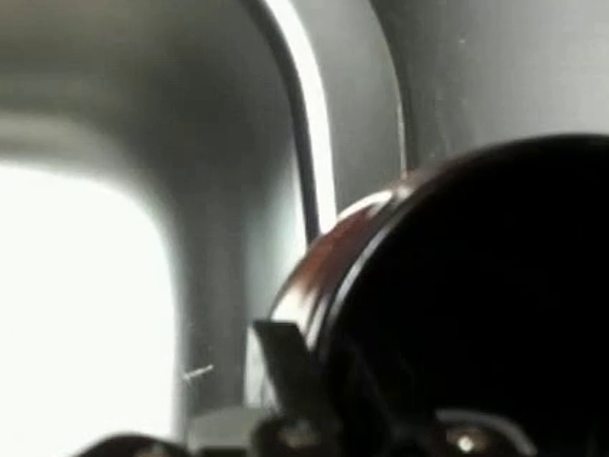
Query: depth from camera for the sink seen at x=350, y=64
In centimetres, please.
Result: 30.2 centimetres.
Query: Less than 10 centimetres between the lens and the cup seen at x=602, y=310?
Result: no
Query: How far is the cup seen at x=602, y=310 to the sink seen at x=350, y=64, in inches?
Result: Looks like 4.9 inches.
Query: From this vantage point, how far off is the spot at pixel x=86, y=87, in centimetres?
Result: I'd estimate 40.6 centimetres.
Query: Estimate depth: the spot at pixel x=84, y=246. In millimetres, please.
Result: 413 millimetres from the camera.
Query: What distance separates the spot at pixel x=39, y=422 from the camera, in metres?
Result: The camera is 0.398 metres from the spot at pixel x=39, y=422.
